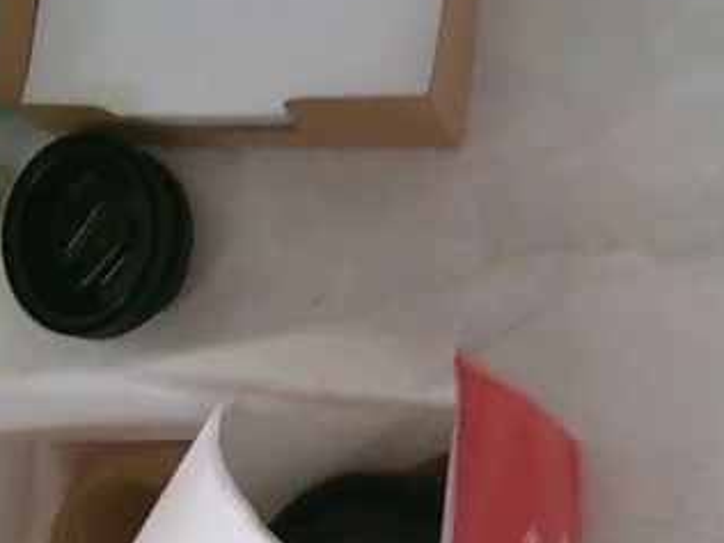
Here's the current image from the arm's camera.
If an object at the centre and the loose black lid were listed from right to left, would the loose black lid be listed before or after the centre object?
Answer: After
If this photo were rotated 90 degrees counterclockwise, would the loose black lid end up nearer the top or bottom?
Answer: Bottom
